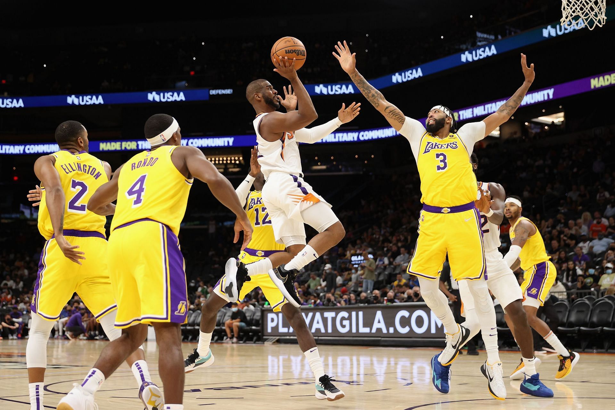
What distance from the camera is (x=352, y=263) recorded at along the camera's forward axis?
21781 millimetres

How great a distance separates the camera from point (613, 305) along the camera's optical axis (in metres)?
10.6

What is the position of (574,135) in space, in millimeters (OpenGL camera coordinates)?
(10398, 2695, -23766)

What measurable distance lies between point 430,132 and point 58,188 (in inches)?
132

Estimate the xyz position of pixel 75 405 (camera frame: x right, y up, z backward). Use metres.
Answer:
(-1.30, -1.13, -3.42)

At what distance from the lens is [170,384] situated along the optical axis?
336 centimetres

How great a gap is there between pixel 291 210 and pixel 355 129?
2254 centimetres

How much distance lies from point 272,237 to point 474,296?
2402mm

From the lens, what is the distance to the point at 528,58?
22.7m

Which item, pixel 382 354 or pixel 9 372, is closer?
pixel 9 372

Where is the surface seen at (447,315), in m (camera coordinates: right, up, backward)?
(1.33, -1.05, -5.76)

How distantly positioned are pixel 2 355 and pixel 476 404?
966 centimetres

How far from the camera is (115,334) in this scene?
179 inches

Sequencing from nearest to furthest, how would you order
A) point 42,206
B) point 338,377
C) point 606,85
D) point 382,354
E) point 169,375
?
point 169,375
point 42,206
point 338,377
point 382,354
point 606,85

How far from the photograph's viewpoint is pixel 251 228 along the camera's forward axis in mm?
4000

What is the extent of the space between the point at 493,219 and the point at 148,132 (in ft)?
13.0

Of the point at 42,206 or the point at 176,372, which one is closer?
the point at 176,372

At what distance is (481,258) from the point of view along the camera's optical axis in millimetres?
5418

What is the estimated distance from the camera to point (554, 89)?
20.3 metres

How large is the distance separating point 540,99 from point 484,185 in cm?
1569

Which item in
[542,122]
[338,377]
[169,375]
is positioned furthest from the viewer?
[542,122]

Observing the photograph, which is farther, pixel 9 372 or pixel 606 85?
pixel 606 85

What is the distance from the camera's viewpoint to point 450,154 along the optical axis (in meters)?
5.58
